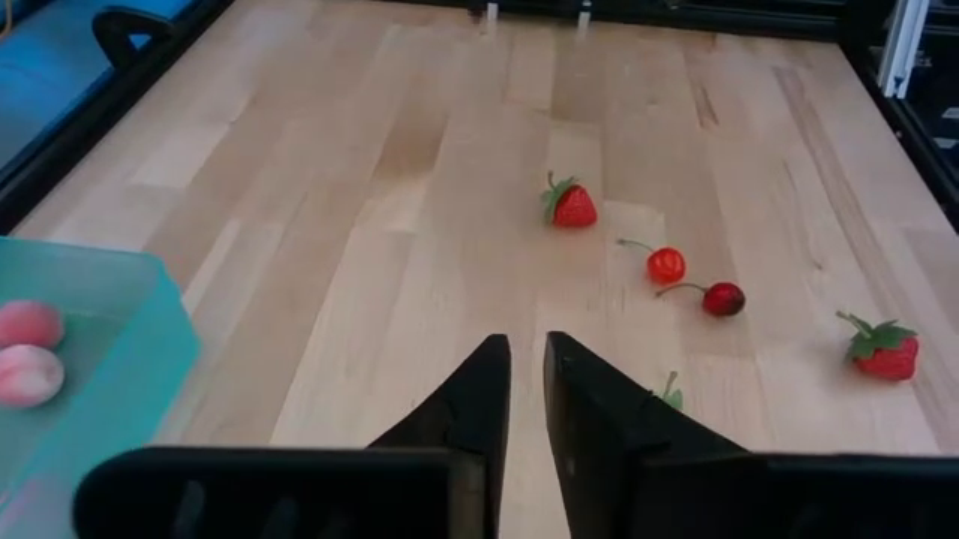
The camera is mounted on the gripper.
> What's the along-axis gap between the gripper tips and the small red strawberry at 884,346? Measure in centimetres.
The small red strawberry at 884,346 is 16.0 cm ahead.
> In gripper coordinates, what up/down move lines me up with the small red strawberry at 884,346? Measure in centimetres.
The gripper should go 8.2 cm down.
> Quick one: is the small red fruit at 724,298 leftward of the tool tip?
No
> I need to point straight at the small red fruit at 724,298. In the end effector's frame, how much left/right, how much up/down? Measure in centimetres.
Move 14.7 cm right and 6.7 cm down.
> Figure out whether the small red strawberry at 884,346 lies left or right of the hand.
Should be right.
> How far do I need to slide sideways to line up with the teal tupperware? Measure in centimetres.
That's 18.4 cm left.
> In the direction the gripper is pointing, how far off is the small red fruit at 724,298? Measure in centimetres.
19.6 cm more.
